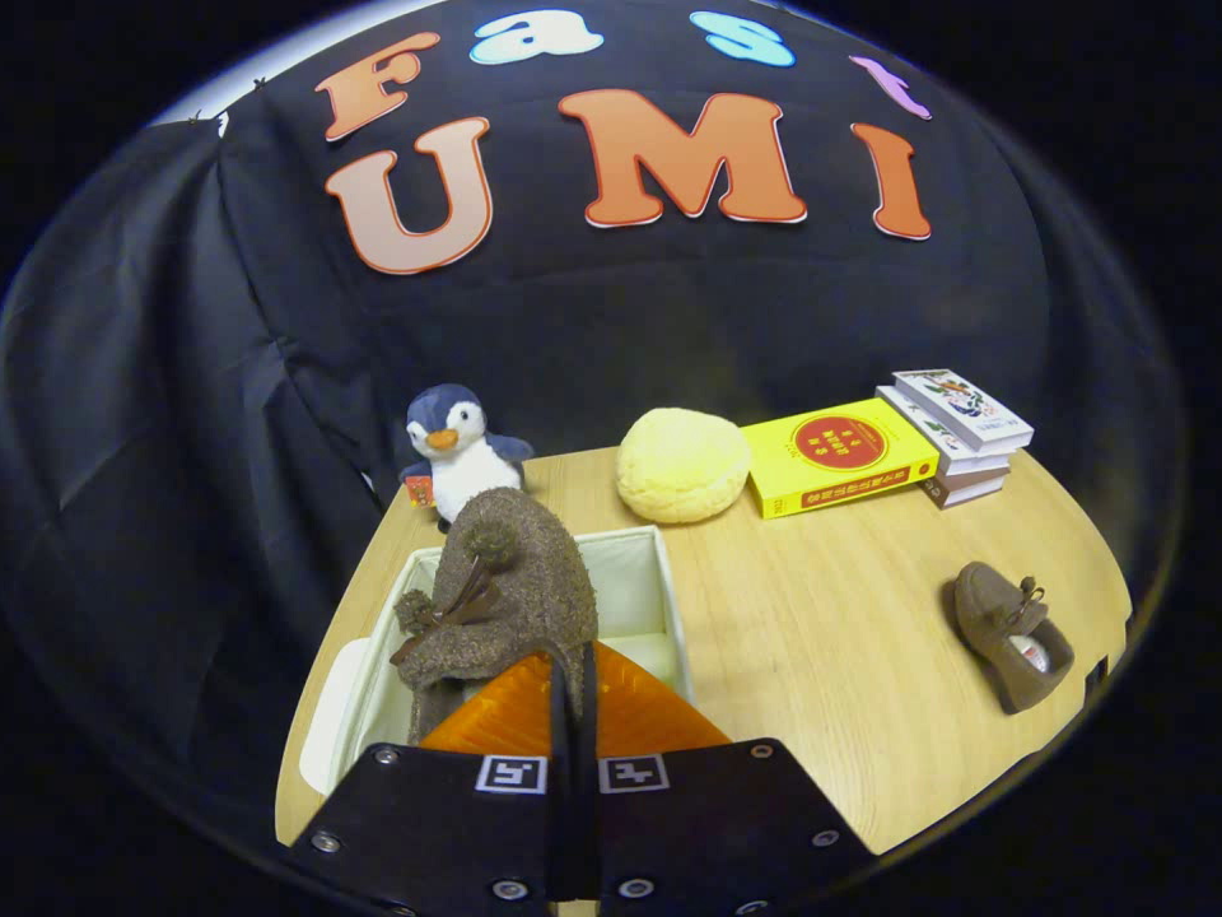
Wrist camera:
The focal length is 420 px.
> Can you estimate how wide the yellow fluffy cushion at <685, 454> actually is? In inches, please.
roughly 6.3in
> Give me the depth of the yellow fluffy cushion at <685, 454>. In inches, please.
Approximately 18.1in.
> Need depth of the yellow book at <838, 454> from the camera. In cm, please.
The yellow book at <838, 454> sits about 48.2cm away.
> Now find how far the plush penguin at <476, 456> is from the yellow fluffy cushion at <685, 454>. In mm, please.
The distance is about 254mm.
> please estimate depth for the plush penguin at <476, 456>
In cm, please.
Somewhere near 51.4cm.
